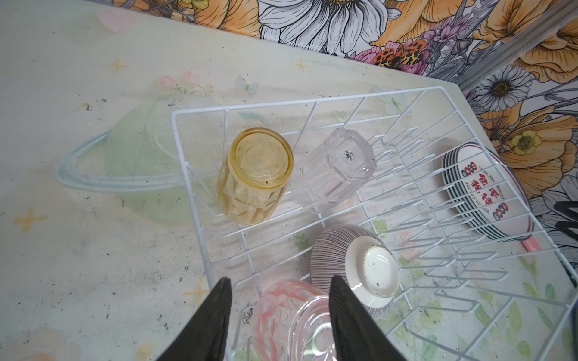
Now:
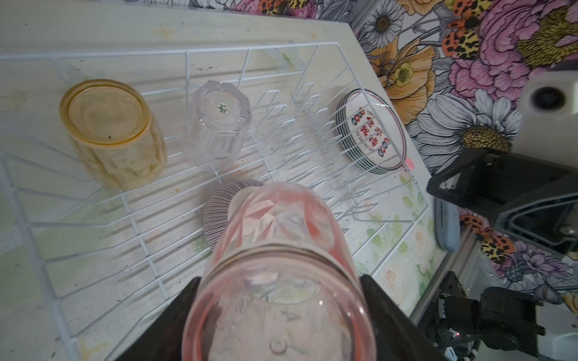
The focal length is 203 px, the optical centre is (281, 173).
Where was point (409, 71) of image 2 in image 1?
[535, 139]
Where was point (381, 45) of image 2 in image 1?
[497, 109]
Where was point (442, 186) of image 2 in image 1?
moved
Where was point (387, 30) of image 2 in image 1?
[506, 95]
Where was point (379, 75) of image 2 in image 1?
[491, 139]
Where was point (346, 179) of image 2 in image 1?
[447, 233]
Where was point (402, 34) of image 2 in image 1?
[529, 100]
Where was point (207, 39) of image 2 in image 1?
[331, 76]
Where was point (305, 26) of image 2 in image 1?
[413, 79]
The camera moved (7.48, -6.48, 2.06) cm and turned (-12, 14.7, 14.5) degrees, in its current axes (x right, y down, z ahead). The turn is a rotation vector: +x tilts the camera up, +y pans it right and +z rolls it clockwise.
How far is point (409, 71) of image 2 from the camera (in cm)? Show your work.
Same point in image 1: (535, 139)
Lens distortion: small, but non-square pixels can throw off triangulation
Estimated depth ≈ 63.6 cm
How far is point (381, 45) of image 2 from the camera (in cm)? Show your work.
Same point in image 1: (497, 109)
Lens distortion: small, but non-square pixels can throw off triangulation
Estimated depth ≈ 67.4 cm
